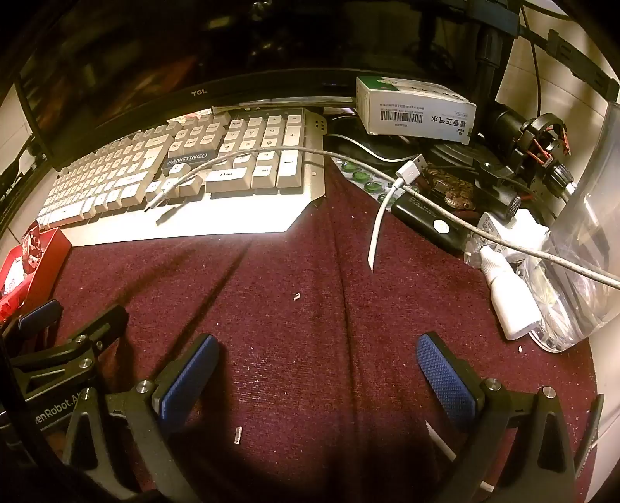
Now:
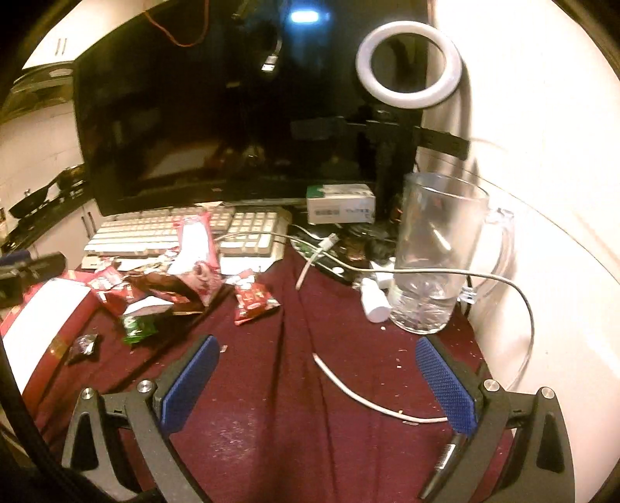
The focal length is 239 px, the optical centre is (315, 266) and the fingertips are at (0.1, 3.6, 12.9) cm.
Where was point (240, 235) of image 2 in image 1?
[240, 155]
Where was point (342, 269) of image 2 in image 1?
[446, 226]
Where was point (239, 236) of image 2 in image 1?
[238, 158]
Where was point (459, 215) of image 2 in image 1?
out of view
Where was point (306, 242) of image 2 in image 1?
[365, 165]
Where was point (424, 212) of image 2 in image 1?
out of view
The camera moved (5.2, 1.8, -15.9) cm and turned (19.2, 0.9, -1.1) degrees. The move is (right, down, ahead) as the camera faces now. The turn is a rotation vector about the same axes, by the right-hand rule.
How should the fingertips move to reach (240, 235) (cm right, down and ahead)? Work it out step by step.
Same point in image 1: (240, 155)
Lens distortion: too large to triangulate
Estimated depth: about 35.0 cm
Right of the camera: about -11.5 cm
Down from the camera: about -4.8 cm
Offset = (right, down, depth) - fingertips = (-11.5, -4.8, 35.0) - (0.1, 3.6, 12.9) = (-11.6, -8.4, 22.1) cm
Between the fingers? no
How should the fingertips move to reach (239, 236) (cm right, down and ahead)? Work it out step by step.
Same point in image 1: (238, 158)
Lens distortion: too large to triangulate
Estimated depth: about 34.6 cm
Right of the camera: about -11.5 cm
Down from the camera: about -4.5 cm
Offset = (right, down, depth) - fingertips = (-11.5, -4.5, 34.6) - (0.1, 3.6, 12.9) = (-11.6, -8.1, 21.7) cm
Between the fingers? no
